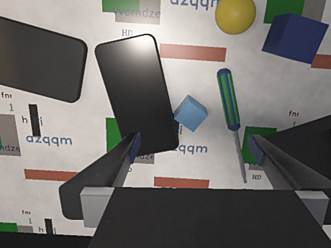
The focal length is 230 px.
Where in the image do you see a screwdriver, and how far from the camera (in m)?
(231, 112), 0.258 m

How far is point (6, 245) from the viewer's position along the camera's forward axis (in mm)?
1405

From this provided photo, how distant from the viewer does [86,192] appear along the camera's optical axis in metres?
0.104

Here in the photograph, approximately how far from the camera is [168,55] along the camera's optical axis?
253 mm

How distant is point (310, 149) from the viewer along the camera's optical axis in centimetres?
28.5

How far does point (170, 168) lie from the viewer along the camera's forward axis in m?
0.309

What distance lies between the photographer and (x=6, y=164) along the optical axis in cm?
31.9

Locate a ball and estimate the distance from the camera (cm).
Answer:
[235, 13], 19.7 cm

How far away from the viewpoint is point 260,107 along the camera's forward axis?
0.888ft

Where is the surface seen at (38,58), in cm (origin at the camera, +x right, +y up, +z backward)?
(-14.1, 7.4, -25.4)

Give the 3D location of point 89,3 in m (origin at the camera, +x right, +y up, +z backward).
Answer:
(-0.081, 0.128, -0.237)

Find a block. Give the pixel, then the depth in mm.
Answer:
(190,113), 249 mm

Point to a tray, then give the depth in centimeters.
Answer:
(316, 148), 28.4 centimeters

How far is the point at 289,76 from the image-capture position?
25.4cm

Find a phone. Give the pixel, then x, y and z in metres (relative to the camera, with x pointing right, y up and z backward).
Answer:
(138, 92), at (-0.031, 0.037, -0.263)
